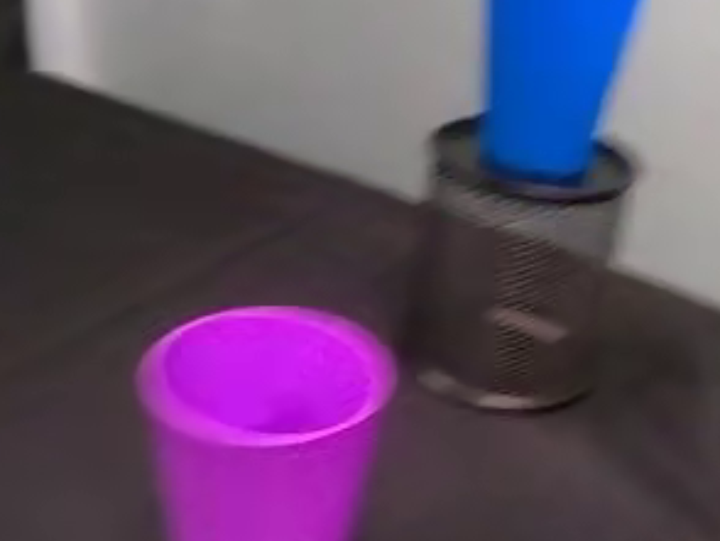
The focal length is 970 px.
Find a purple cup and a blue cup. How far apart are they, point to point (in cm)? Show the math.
Purple cup: pixel (265, 466), depth ~ 22.9 cm
Blue cup: pixel (564, 57), depth ~ 34.7 cm
Difference across the image ~ 15.5 cm
Depth difference = 34.7 - 22.9 = 11.8 cm
Total distance = sqrt(difference across the image**2 + depth difference**2) = sqrt(15.5**2 + 11.8**2) = 19.5 cm
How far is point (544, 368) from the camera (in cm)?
38.8
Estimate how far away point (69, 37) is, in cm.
111.7
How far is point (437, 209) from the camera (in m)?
0.38
